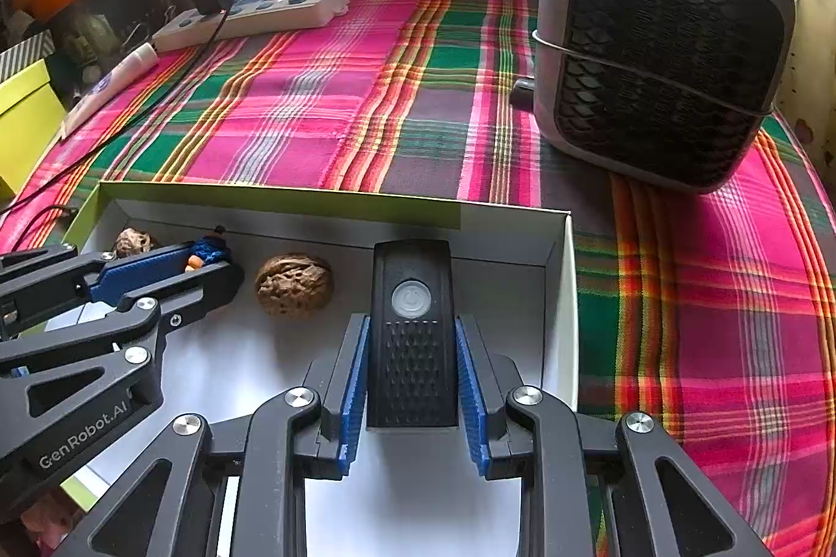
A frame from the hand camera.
**Question:** Shooting from very close at one fixed distance, which of the walnut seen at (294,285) or the round button seen at (412,296) would need more photos stitched together to cover all of it?
**Answer:** the walnut

**Question:** Which of the walnut or the round button seen at (412,296) would throw a shadow covering less area if both stood equally far from a single light?
**Answer:** the round button

